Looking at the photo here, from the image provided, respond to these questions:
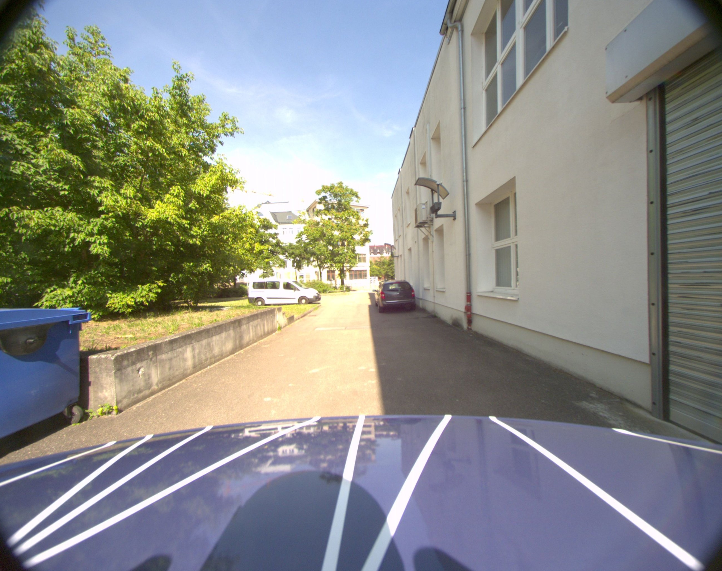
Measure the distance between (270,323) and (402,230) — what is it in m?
11.9

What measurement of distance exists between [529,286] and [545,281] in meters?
0.46

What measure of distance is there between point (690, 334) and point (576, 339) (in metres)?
1.24

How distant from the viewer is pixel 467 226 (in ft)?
22.0

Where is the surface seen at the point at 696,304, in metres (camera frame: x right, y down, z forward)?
(2.86, 0.16, 2.14)

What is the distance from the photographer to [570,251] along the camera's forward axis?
343cm

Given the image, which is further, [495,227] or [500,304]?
[495,227]

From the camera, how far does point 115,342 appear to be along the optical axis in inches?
173

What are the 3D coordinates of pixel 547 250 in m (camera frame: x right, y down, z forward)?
(2.87, -0.54, 3.88)

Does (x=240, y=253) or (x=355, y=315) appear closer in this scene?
(x=240, y=253)

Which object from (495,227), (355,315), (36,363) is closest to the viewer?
(36,363)

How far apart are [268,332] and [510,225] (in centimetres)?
707

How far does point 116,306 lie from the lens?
225 inches

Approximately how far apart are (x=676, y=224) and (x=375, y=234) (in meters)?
33.5

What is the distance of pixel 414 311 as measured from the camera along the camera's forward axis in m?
11.8

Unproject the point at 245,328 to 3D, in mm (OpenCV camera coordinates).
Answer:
(-2815, 1067, 6228)

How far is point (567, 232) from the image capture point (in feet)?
11.4

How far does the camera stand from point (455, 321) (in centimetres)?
768

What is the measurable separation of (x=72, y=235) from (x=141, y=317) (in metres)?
3.69

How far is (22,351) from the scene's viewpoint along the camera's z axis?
2358 mm

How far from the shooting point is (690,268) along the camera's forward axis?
218 centimetres

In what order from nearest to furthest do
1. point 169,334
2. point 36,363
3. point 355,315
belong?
point 36,363 < point 169,334 < point 355,315

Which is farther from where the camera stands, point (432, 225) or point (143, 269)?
point (432, 225)
